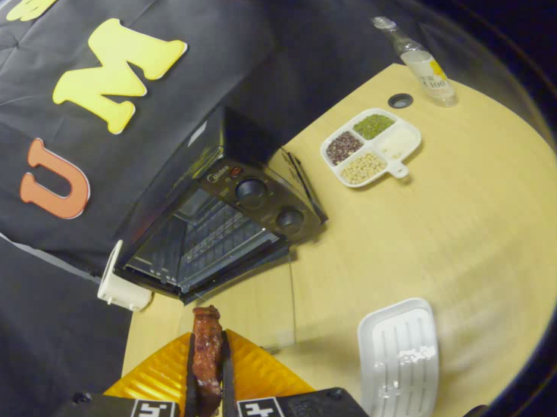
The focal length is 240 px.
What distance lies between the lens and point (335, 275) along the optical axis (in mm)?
320

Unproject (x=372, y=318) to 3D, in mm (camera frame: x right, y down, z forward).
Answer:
(102, 117, 205)

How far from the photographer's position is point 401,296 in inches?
9.37

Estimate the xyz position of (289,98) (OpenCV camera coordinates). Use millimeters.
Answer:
(49, -335, 587)

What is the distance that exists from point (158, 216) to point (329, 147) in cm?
33.8

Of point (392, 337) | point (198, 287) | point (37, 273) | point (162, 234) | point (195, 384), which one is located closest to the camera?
point (195, 384)

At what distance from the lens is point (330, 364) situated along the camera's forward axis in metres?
0.228

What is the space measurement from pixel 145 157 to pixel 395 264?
66.6 cm

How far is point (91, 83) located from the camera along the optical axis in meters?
0.432

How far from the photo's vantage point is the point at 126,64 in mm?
435

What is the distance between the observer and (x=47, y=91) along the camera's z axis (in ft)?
1.253

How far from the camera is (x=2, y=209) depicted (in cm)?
50.9

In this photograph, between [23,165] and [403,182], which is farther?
[23,165]

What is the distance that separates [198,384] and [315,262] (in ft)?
0.983

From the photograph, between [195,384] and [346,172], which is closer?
[195,384]

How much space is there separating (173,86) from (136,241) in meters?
0.464

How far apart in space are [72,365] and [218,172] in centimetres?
108.3

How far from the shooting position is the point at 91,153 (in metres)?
0.552

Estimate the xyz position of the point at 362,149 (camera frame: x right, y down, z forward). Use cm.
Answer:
(14.8, -11.5, 38.6)

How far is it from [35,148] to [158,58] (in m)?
0.523

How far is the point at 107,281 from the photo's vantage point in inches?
21.15

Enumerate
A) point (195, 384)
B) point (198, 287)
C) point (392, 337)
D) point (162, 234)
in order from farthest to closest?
1. point (162, 234)
2. point (198, 287)
3. point (392, 337)
4. point (195, 384)

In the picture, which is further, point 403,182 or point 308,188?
point 308,188
